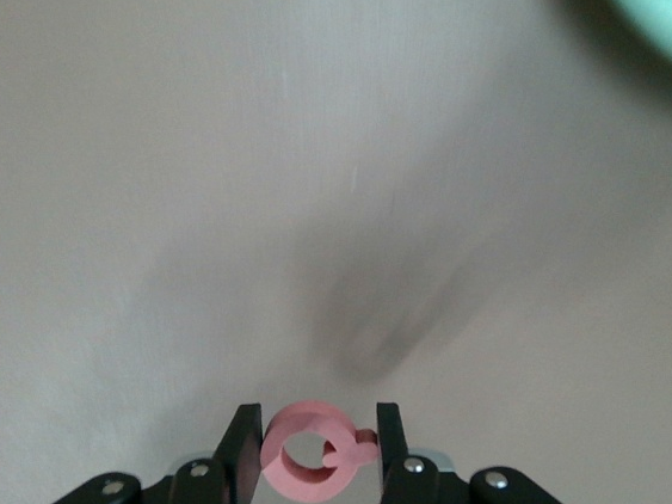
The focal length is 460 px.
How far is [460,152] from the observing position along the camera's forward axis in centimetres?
18.5

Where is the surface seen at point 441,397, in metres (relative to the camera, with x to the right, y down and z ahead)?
(0.046, 0.064, 0.200)

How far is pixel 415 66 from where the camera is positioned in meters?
0.180

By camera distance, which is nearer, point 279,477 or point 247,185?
point 279,477

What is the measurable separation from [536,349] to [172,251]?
160mm

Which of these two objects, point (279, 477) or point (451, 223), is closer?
point (279, 477)

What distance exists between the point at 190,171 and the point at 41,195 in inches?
2.38

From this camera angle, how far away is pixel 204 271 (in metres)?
0.191

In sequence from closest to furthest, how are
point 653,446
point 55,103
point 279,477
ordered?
point 279,477 < point 55,103 < point 653,446

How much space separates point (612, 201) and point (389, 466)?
0.145 m

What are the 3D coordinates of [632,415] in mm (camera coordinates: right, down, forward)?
(134, 74, 203)

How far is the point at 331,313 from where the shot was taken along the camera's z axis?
0.194m

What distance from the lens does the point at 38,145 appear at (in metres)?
0.183

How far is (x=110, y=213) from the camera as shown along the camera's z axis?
0.614 ft

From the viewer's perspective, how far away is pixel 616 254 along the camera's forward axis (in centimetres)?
19.1

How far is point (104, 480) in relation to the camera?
0.108 meters

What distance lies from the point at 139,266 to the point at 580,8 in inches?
7.96

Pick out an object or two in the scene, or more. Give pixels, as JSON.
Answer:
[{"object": "pinkish red ring-shaped letter", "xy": [309, 455]}]
